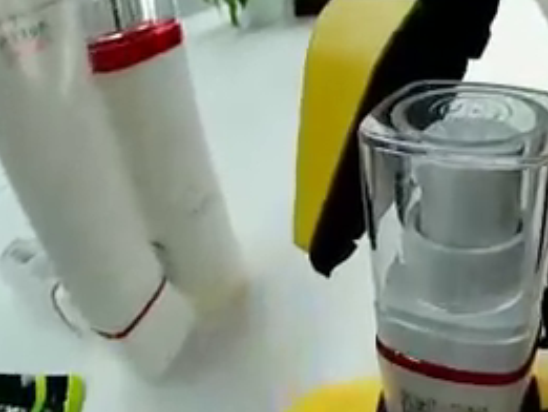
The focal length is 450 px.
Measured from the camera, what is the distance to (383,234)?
2.57 inches

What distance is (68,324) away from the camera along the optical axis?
0.223m

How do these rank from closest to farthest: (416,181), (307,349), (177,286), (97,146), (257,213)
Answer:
(416,181) < (97,146) < (307,349) < (177,286) < (257,213)

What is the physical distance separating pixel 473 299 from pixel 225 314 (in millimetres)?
168

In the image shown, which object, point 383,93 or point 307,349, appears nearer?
point 383,93

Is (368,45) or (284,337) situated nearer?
(368,45)

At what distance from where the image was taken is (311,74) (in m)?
0.078

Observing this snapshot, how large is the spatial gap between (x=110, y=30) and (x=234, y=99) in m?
0.353

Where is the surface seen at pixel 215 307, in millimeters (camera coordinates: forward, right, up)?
(218, -31, -50)

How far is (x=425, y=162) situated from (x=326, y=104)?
0.081 feet

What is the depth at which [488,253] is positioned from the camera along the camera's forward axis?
0.055m

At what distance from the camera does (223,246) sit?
0.214 m

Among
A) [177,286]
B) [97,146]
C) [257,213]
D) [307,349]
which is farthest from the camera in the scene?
[257,213]

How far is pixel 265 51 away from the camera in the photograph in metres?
0.710

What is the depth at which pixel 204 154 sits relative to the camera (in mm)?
197

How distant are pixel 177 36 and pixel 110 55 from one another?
3.1 centimetres

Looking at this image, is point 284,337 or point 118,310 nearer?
point 118,310

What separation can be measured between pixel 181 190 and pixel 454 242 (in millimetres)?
146

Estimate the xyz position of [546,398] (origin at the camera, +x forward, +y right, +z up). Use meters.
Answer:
(0.077, 0.055, -0.044)

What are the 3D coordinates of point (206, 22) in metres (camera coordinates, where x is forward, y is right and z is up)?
(1.238, -0.229, 0.523)

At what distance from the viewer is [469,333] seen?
0.199 feet

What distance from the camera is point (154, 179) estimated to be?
0.179 meters

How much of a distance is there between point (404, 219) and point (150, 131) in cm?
13.2
